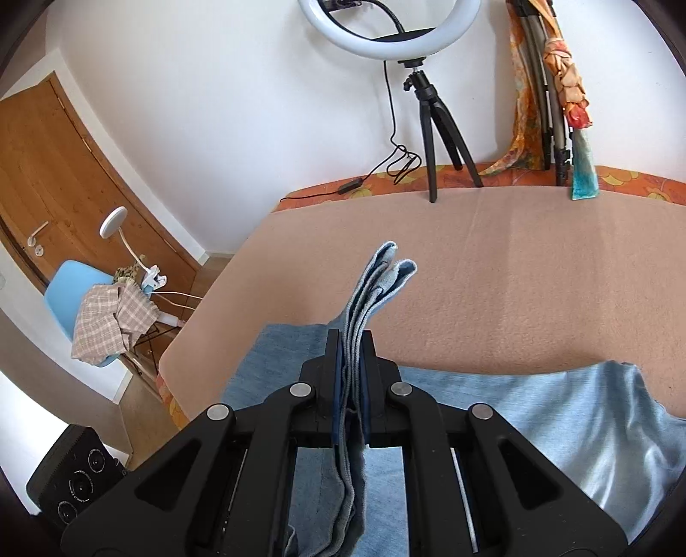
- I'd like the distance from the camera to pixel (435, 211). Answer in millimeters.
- roughly 391 millimeters
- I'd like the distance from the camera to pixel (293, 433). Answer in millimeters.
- roughly 65 millimeters
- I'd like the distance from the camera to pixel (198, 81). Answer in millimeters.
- roughly 504 millimeters
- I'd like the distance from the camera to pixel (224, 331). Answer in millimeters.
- roughly 450 millimeters
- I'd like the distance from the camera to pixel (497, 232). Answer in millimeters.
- roughly 308 millimeters
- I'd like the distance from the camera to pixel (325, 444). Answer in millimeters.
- roughly 67 millimeters
